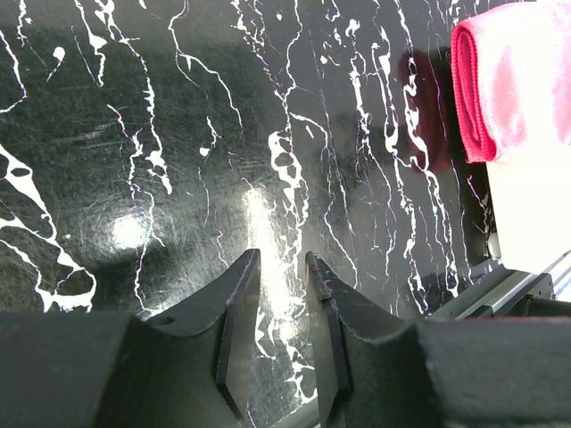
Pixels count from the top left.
**From the jaws, how far left or right is the red towel at <510, 49>? I need it in mm.**
right: 231

**Would the red towel at <510, 49> remain out ahead of the end effector after it moves 100 millimetres forward? Write 1 for yes and 0 for no.**
1

